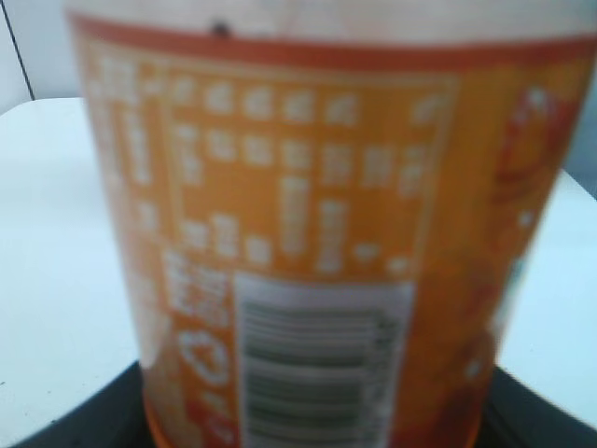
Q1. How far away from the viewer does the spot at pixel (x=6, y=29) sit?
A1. About 55.1 centimeters

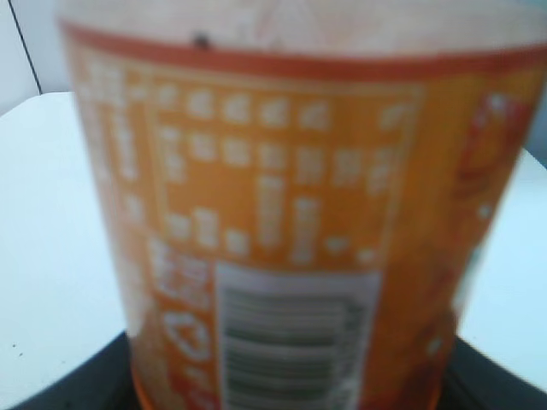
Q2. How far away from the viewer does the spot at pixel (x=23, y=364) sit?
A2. About 20.3 centimeters

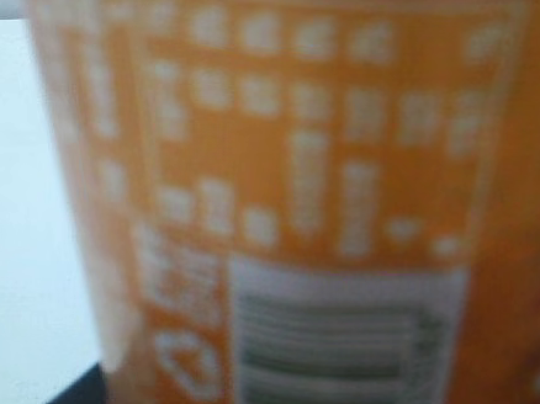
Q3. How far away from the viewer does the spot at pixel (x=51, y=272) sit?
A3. About 26.7 centimeters

